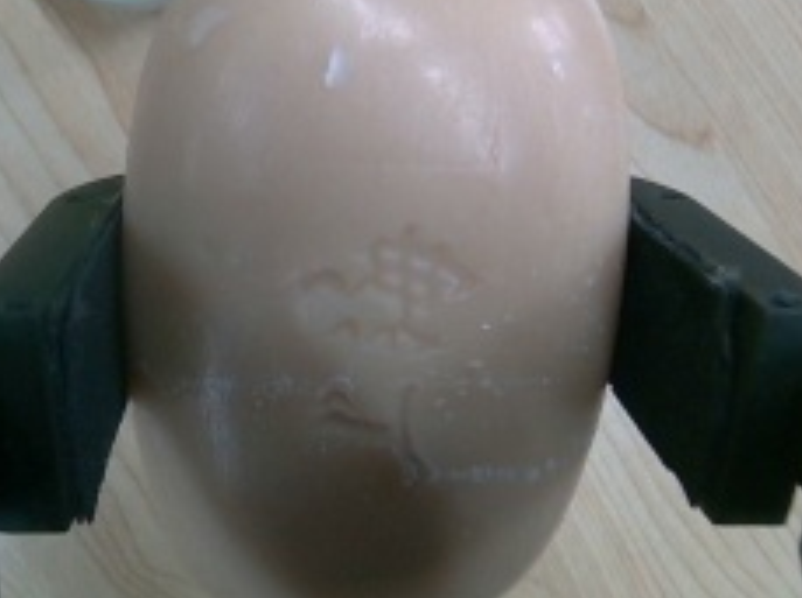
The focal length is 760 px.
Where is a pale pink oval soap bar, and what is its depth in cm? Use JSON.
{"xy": [376, 208], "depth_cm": 7.4}
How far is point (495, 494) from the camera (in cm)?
8.3
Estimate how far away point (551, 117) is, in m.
0.076
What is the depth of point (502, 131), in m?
0.074
